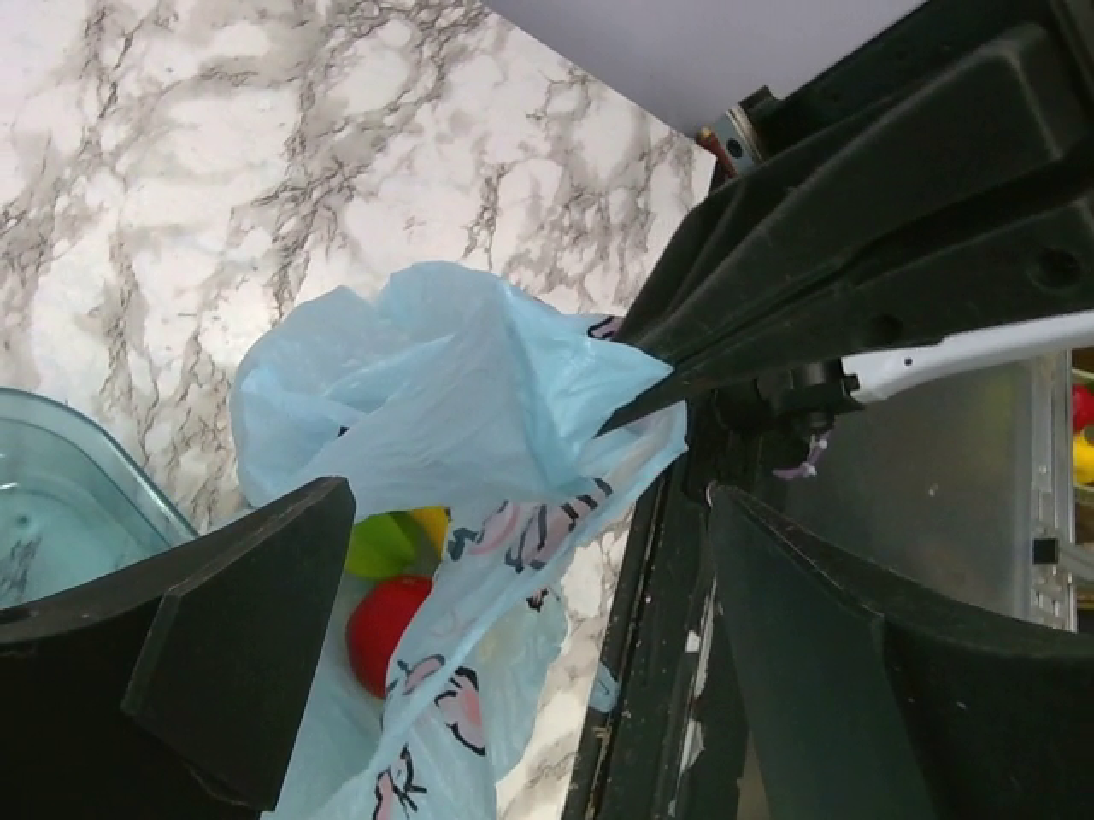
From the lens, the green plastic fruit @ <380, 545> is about 42 cm away.
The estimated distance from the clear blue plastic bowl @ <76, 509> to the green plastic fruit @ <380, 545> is 18 cm.
